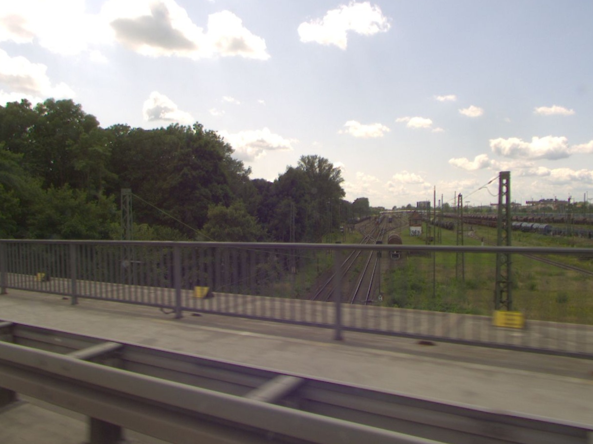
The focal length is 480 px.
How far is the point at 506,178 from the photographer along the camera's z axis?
2033 cm

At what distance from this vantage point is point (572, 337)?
3715 cm

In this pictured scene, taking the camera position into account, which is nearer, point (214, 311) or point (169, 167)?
point (214, 311)

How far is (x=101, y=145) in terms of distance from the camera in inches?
2235

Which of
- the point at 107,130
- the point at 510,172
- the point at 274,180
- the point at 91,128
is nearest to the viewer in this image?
the point at 510,172

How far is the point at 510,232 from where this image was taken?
66.8ft

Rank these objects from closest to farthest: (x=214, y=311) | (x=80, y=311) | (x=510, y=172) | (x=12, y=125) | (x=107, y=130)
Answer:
1. (x=214, y=311)
2. (x=80, y=311)
3. (x=510, y=172)
4. (x=12, y=125)
5. (x=107, y=130)

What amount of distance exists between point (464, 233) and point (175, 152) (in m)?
40.2

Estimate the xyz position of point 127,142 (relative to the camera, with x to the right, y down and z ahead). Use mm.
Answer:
(-23833, -10756, 67107)

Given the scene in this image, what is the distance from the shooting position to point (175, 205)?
2478 inches

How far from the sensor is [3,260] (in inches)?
347

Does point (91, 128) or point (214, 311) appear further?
point (91, 128)

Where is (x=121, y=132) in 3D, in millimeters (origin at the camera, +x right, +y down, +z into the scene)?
(-24894, -12182, 67397)

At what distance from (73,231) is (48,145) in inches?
763

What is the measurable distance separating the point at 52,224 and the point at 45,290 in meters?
39.2

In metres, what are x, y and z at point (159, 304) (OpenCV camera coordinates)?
(-1.88, 1.08, 6.47)

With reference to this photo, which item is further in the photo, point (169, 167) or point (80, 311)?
point (169, 167)

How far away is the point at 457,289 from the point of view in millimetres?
54202

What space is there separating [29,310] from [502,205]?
18.3 m

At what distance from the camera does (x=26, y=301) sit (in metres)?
7.85

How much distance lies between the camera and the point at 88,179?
60.9 metres

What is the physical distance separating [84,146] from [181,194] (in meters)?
13.1

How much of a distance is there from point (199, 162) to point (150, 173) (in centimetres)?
716
